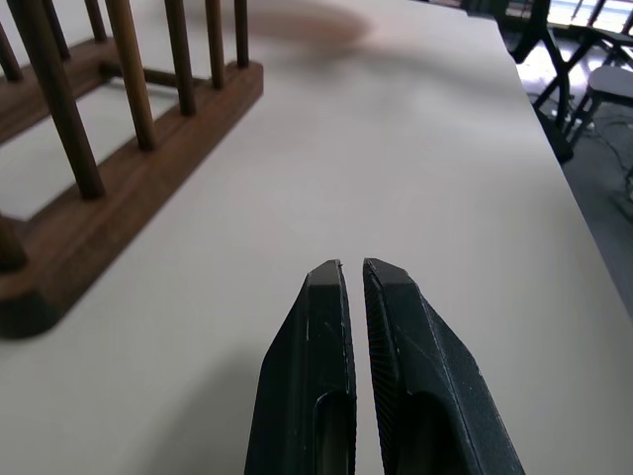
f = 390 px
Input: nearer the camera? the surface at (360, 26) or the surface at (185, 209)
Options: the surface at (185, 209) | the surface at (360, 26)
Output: the surface at (185, 209)
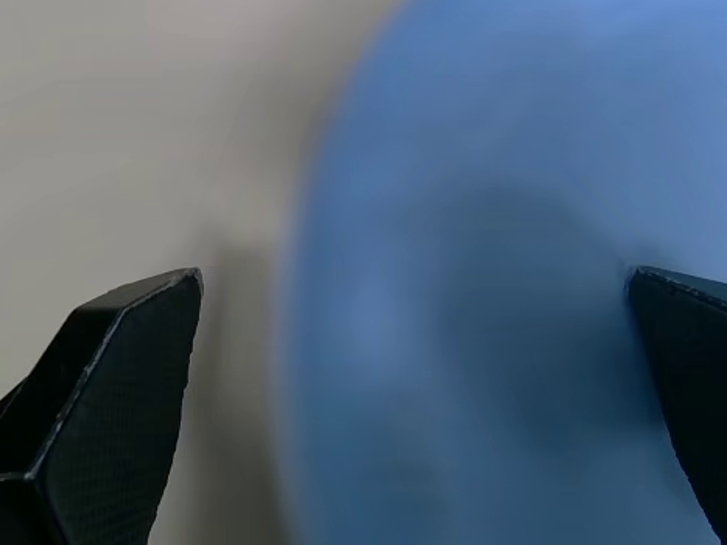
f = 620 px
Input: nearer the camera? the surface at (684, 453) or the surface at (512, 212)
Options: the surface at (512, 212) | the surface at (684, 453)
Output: the surface at (684, 453)
